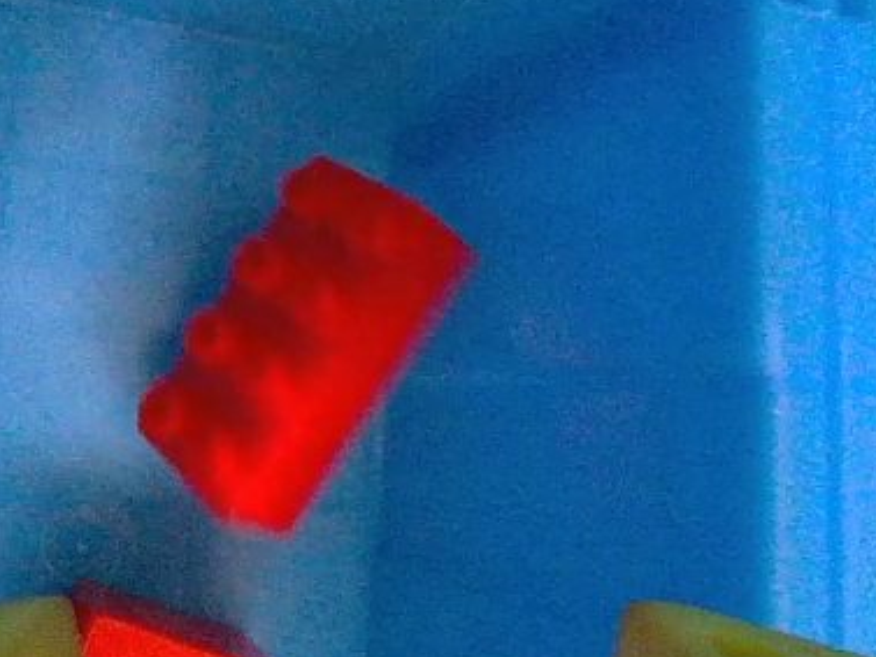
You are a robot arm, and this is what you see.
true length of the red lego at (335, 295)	58 millimetres
